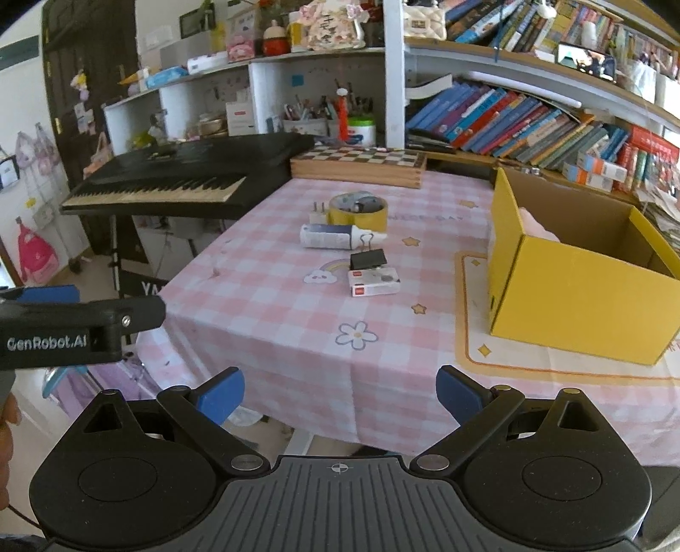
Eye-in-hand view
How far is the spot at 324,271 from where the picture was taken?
39.3 centimeters
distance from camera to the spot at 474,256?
41.3 centimeters
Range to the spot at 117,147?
102.2 centimeters
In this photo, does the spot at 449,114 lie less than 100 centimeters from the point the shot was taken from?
yes
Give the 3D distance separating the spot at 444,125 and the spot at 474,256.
48.2 centimeters
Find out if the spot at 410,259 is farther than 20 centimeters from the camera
yes
